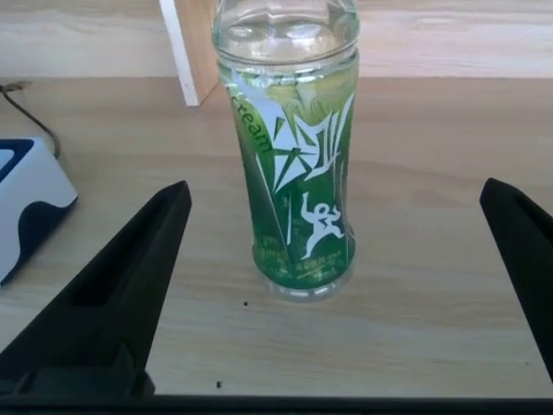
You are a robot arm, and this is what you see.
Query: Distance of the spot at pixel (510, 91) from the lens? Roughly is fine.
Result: Around 428 millimetres.
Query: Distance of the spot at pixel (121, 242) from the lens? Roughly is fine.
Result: Around 92 millimetres.
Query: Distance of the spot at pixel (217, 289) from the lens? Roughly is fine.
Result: Around 268 millimetres.
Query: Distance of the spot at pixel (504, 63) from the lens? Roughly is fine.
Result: Around 443 millimetres.
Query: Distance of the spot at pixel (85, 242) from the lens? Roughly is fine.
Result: Around 326 millimetres.
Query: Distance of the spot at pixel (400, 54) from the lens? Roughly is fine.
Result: Around 473 millimetres.
